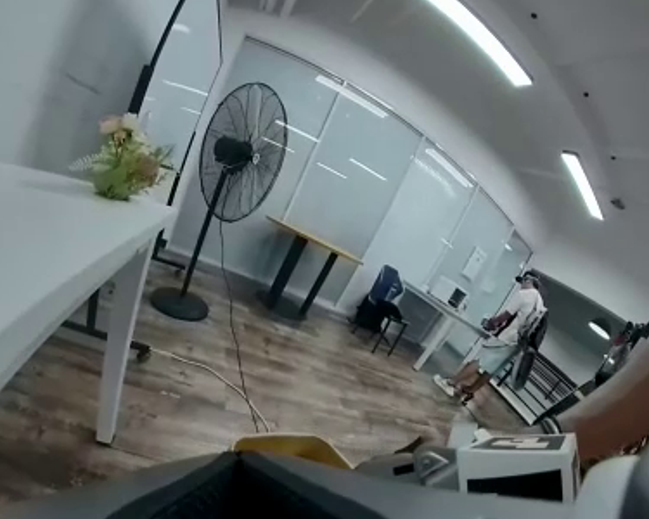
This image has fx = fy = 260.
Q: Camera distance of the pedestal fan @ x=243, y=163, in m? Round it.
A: Roughly 1.5 metres.
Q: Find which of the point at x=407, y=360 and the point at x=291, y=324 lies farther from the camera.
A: The point at x=407, y=360 lies farther out.
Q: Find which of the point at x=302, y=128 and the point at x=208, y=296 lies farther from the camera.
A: The point at x=302, y=128 sits farther back.
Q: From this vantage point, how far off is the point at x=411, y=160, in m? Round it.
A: The point at x=411, y=160 sits about 3.3 metres away.
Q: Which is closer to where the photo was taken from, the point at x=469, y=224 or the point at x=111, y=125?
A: The point at x=111, y=125 sits closer.
